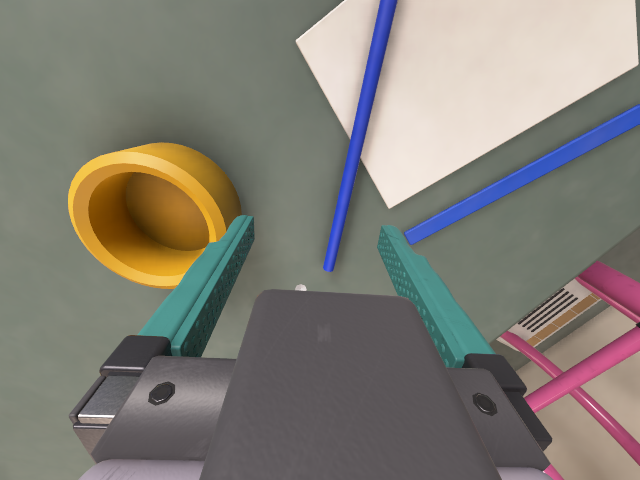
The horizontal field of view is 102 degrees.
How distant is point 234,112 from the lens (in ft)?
0.707

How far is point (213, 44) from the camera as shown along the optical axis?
0.194m

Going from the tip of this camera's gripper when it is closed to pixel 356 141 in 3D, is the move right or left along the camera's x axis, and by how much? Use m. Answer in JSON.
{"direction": "right", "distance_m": 0.032}

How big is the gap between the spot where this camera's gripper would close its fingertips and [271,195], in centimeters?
10.0

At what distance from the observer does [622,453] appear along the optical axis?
3.645ft

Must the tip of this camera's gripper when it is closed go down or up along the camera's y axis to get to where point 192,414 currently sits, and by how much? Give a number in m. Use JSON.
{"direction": "down", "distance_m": 0.038}

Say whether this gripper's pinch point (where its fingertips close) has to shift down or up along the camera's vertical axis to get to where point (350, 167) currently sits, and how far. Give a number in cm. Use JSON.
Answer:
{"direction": "up", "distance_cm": 5.8}

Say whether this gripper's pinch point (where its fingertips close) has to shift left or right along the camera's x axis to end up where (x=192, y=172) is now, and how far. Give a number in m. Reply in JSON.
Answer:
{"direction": "left", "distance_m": 0.094}

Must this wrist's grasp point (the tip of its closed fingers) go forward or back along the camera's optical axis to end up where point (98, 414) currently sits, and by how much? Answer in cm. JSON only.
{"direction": "back", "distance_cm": 11.3}

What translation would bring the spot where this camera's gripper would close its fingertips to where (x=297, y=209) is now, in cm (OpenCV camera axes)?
(-2.1, -2.5, 8.8)

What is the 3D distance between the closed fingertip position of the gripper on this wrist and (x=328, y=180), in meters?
0.091

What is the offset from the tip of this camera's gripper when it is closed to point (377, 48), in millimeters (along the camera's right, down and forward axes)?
(43, -133, 17)

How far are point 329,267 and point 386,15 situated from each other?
20.9 centimetres

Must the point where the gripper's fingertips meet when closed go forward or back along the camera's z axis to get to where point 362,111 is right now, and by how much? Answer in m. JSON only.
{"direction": "forward", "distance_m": 0.036}

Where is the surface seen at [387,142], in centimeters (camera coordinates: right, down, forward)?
(5.9, -8.5, 22.7)

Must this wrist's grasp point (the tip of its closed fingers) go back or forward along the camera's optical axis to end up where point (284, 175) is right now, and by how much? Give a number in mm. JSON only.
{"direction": "forward", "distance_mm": 72}

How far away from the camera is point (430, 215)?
0.863ft

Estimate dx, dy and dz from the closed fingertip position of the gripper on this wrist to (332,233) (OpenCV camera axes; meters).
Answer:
(0.014, -0.001, 0.087)

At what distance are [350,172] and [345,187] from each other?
0.014 meters

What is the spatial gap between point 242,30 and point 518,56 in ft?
0.693
